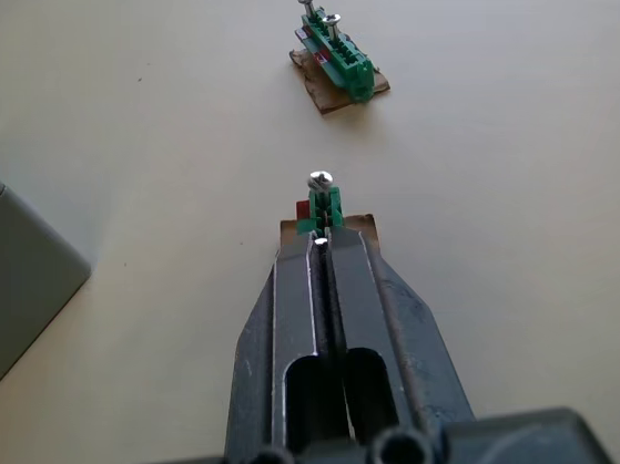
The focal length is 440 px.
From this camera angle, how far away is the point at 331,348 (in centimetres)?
6.8

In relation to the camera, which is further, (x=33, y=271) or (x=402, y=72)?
(x=402, y=72)

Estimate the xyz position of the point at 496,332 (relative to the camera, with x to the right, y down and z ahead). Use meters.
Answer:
(0.046, 0.025, 0.109)

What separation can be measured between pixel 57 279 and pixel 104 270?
1.4 centimetres

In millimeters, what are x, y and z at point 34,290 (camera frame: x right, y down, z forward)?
(-79, 17, 120)

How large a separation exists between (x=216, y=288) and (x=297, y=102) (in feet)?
0.269

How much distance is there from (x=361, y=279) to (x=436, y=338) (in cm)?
1.6

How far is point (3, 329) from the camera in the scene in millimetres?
116

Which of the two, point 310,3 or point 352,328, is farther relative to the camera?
point 310,3

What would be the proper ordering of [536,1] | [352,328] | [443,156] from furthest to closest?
[536,1] > [443,156] > [352,328]

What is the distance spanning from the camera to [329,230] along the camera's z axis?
0.100 meters

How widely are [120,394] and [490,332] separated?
0.314 feet

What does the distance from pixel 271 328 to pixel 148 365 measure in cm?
6.1

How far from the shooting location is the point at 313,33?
0.165 m

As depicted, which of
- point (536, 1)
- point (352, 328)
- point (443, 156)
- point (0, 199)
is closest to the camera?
point (352, 328)

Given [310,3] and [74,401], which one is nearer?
[74,401]

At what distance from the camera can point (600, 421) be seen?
9.6 cm

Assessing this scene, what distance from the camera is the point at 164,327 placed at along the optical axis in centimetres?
11.9

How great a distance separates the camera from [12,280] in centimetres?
11.3

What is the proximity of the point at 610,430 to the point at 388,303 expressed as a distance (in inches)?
2.59

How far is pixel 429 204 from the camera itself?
0.133 m

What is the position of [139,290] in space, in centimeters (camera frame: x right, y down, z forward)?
(-5.1, 1.7, 12.7)

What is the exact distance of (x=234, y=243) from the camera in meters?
0.131
